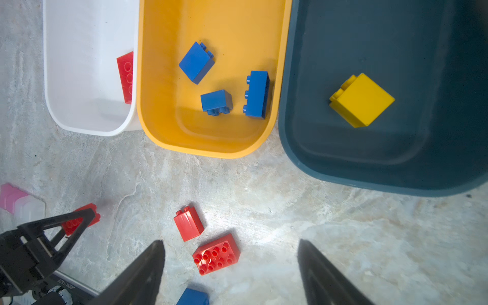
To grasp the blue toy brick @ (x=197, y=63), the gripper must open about 1.4 in.
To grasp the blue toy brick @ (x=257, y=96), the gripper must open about 1.0 in.
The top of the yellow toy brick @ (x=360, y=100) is 1.4 in above the table.
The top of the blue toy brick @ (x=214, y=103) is 1.4 in above the table.
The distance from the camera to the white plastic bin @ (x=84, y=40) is 11.0 in.
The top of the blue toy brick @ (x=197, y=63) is 0.8 in above the table.
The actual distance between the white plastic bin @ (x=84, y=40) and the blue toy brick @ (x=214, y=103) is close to 10.2 in.
